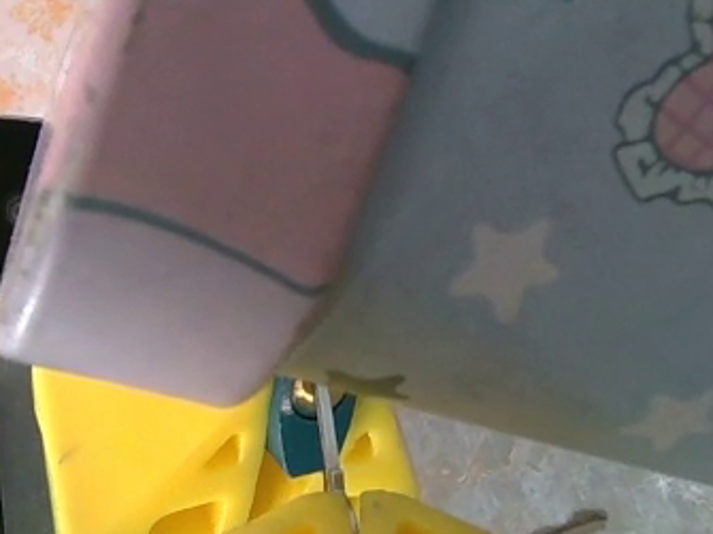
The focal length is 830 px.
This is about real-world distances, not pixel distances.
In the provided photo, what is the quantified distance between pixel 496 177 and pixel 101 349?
0.98 inches

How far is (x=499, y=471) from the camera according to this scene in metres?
0.34

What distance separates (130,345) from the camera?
0.158ft

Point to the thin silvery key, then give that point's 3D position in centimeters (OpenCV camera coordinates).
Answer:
[335, 469], at (-0.3, 2.7, 11.4)

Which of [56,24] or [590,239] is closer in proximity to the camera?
[590,239]

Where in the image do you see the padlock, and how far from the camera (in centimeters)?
[294,430], 11.0 centimeters

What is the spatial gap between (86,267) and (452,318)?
0.073ft

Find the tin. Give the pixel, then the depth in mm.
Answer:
[628,39], 48 mm

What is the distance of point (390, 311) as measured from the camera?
51 mm

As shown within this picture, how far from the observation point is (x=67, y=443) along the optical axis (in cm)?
11.0

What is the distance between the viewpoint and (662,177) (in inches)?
2.05

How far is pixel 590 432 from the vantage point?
6.3 centimetres

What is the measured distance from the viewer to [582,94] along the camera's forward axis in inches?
1.90

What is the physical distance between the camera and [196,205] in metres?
0.04

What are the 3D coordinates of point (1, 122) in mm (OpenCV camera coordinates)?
(-79, -32, 182)

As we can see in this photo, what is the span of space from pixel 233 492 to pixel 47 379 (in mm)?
30

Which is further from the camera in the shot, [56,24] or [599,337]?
[56,24]

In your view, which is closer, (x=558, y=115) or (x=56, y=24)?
(x=558, y=115)

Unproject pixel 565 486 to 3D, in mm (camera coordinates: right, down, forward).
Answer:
(69, 73, 281)
